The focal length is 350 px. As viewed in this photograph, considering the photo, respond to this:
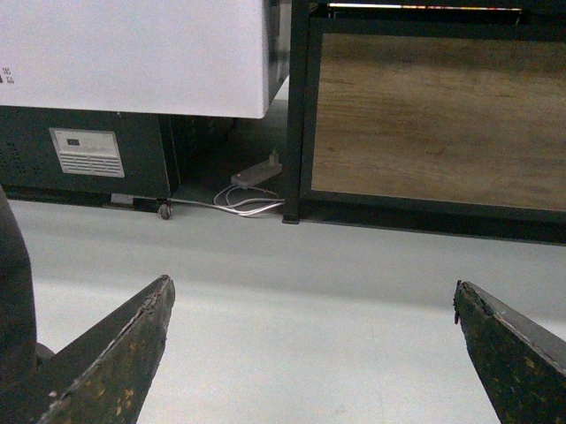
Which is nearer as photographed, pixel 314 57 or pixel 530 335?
pixel 530 335

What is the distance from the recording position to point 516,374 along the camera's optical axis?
0.249ft

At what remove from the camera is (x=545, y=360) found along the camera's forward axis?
6.9cm

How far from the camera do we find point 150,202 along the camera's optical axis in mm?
1129

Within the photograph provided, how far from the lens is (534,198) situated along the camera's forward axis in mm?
924

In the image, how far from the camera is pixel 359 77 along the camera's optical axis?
0.813 m

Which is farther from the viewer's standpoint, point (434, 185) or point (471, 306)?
point (434, 185)

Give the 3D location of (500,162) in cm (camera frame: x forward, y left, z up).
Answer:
(88.5, -55.2, 13.3)

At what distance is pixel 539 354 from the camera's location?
0.070 metres

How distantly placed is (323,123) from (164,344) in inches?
33.54

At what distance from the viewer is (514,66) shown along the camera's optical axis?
0.770 m

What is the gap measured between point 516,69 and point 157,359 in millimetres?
947

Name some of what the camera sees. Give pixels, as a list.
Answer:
- power strip (252,181)

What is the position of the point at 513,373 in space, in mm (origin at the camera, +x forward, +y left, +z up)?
(77, -51, -35)

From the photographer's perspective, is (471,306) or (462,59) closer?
(471,306)

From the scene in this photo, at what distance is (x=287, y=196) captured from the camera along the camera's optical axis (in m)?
1.022

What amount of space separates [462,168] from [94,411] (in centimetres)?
99.1
